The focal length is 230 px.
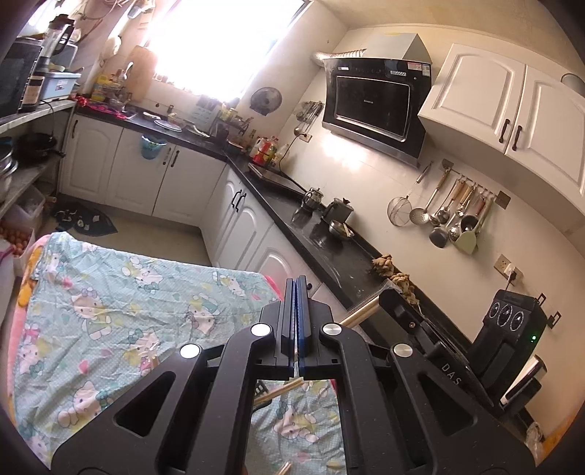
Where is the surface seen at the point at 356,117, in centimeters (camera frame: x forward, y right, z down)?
(133.0, 43.4, -77.5)

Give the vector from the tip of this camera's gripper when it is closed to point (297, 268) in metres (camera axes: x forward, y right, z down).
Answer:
(0.727, 0.021, 0.099)

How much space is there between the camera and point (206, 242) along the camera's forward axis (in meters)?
1.626

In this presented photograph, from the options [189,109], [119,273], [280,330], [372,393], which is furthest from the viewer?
[189,109]

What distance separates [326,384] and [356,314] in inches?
17.89

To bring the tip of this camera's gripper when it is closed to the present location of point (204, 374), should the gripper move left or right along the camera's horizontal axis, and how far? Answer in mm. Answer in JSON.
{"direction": "left", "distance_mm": 29}

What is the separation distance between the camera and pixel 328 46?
181.7cm

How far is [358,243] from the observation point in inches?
50.58

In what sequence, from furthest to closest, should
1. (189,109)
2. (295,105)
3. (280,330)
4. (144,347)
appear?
(295,105) > (189,109) > (144,347) > (280,330)

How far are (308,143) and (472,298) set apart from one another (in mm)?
1663

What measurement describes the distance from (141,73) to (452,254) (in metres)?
2.467

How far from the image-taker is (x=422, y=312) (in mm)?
850

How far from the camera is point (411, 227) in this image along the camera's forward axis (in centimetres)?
108.1

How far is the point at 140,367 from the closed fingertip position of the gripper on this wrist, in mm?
396

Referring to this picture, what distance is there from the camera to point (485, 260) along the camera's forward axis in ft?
2.470

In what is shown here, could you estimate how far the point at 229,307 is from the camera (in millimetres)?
589

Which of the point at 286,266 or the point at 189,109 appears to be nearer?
the point at 286,266

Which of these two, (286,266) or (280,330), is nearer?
(280,330)

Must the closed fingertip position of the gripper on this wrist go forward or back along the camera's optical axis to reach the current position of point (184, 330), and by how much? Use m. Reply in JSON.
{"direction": "forward", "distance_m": 0.311}

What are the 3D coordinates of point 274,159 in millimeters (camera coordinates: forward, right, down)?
(1904, -150, -647)

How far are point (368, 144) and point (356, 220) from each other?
502 millimetres

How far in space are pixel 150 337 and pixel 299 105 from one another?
89.42 inches

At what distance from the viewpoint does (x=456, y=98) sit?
664 mm

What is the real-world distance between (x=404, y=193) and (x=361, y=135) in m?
0.484

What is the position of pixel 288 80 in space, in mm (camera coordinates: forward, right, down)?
(1893, -33, -1524)

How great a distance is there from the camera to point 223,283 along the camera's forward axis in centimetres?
65.8

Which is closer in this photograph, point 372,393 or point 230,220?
point 372,393
